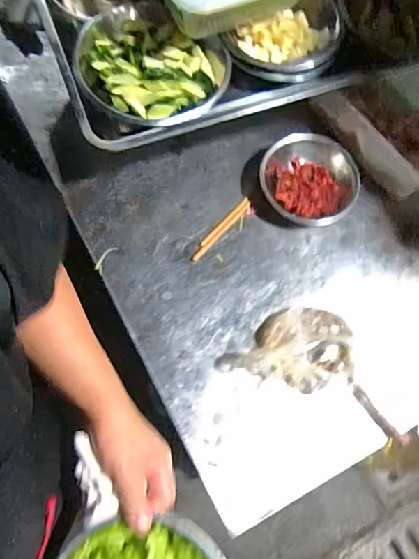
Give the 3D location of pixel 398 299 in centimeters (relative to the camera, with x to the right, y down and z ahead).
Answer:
(28.3, 3.0, 70.1)

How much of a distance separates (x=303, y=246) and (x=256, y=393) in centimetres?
22.6

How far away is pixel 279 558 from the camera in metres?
1.303

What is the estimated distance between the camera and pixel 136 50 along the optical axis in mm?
616

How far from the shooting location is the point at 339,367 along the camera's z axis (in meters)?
0.633

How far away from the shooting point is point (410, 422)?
646mm

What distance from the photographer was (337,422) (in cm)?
62.5

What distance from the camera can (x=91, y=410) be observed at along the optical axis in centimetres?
44.7

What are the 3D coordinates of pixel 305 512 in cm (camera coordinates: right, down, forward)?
(27.7, 67.6, 134.1)

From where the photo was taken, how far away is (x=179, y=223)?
27.29 inches

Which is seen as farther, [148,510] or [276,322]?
[276,322]

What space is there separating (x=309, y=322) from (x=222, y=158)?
28.6 centimetres

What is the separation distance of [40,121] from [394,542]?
1.413 meters

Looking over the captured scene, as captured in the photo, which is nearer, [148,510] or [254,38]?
[148,510]

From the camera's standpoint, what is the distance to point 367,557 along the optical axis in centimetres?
129.5

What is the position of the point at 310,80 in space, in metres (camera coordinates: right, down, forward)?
(0.134, -0.264, 0.616)

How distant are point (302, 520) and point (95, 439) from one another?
1103mm

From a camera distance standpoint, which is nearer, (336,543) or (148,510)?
(148,510)

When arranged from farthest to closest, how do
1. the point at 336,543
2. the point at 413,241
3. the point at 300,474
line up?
the point at 336,543
the point at 413,241
the point at 300,474

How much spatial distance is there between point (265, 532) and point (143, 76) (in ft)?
4.141

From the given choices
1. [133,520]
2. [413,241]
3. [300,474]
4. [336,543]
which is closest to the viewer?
[133,520]

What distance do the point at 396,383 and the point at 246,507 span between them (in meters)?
0.271

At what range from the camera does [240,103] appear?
610 mm
